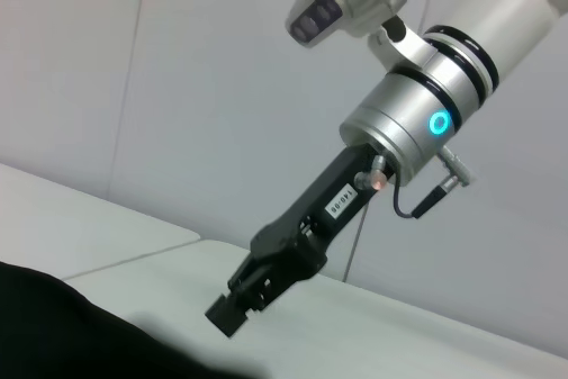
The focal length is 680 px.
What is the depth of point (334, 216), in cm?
44.5
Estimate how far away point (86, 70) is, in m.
0.950
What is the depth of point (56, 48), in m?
0.960
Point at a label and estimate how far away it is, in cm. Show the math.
Location: (346, 196)
Edges: (329, 214), (352, 189)
Size in the image = √((352 - 329)² + (214 - 189)²) = 34 px
Actual size ≈ 2.2 cm
Depth = focal length · actual size / size in the image = 680 · 2.2 / 34 = 44.0 cm
